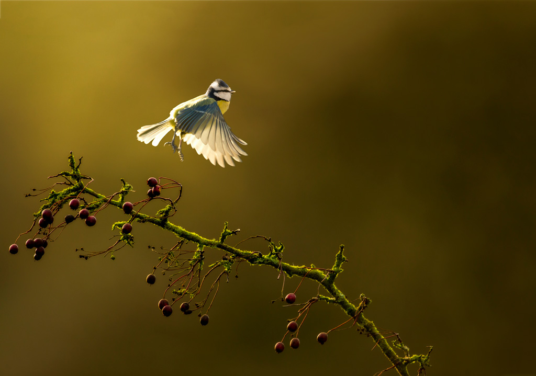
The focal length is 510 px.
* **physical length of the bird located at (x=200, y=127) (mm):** 113
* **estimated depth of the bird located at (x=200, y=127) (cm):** 52.5
